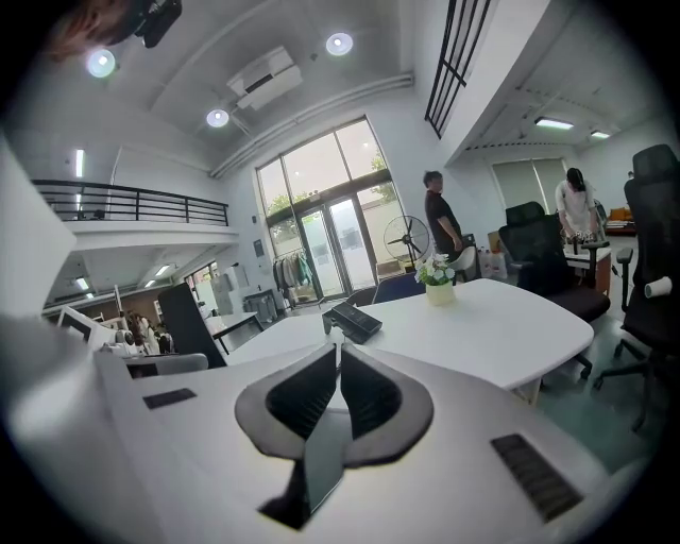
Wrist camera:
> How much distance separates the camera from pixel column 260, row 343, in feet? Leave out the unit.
2.2
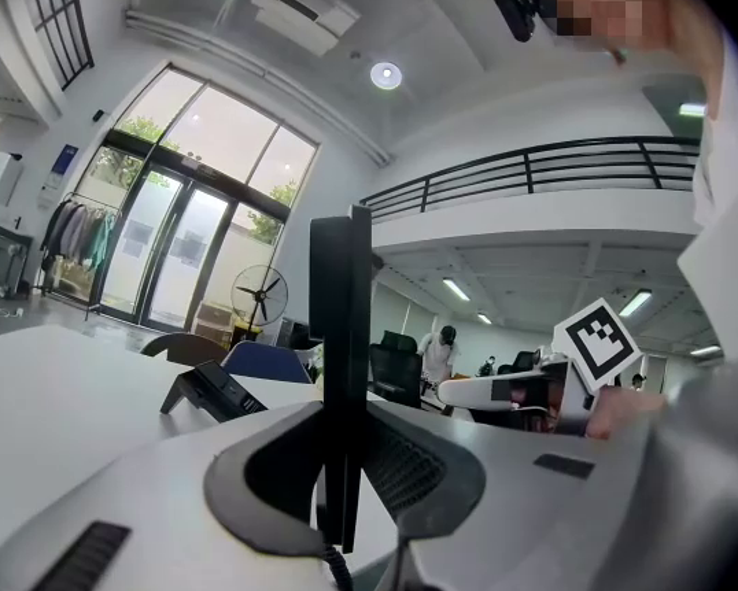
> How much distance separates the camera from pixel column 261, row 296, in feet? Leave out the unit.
7.6
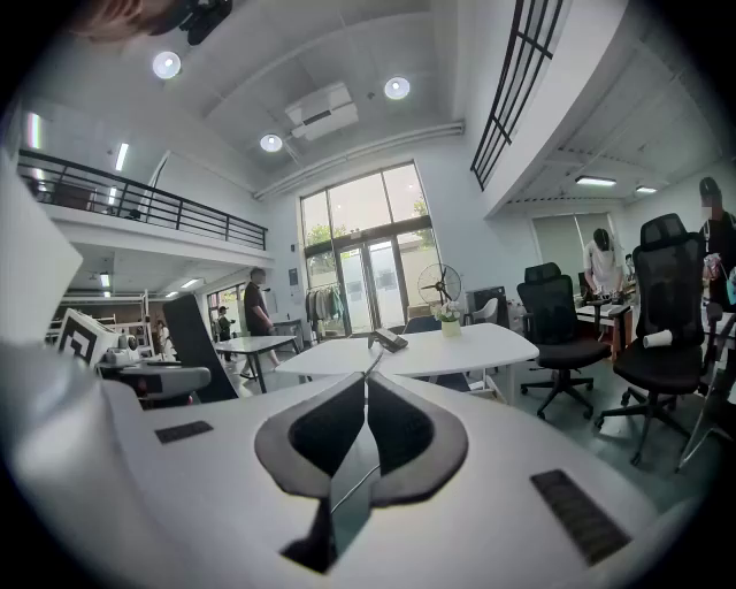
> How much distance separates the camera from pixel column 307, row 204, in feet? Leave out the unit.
16.0
